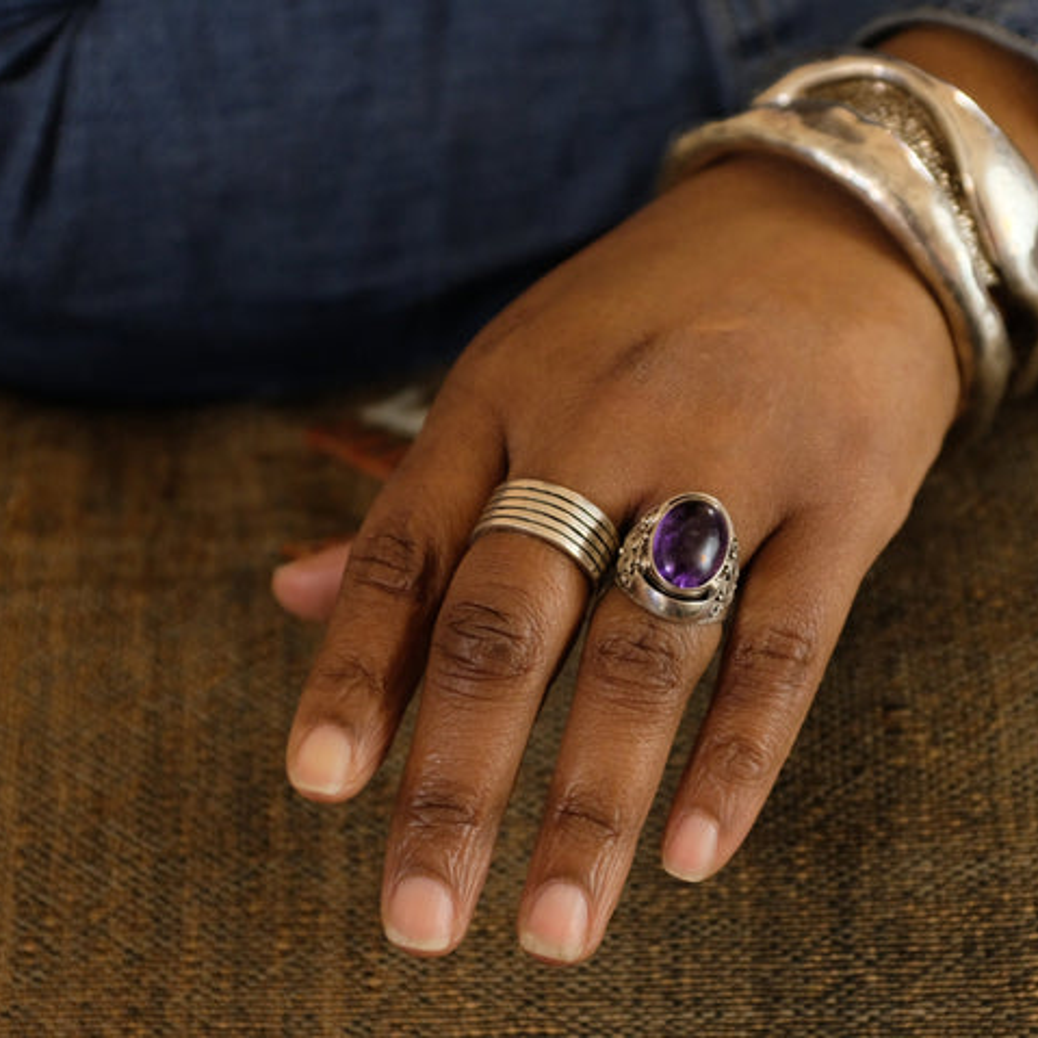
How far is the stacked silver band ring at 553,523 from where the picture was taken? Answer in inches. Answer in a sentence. Relative to the camera, the stacked silver band ring at 553,523 sits at a depth of 11.5 inches.
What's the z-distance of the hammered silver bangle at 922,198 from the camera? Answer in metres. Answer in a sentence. The distance from the camera to the hammered silver bangle at 922,198 is 0.324 metres.
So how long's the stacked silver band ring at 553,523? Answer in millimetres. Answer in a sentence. Based on the photo, the length of the stacked silver band ring at 553,523 is estimated at 20 millimetres.
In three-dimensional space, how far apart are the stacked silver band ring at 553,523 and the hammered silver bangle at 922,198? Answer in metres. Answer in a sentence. The straight-line distance between the stacked silver band ring at 553,523 and the hammered silver bangle at 922,198 is 0.084 metres.
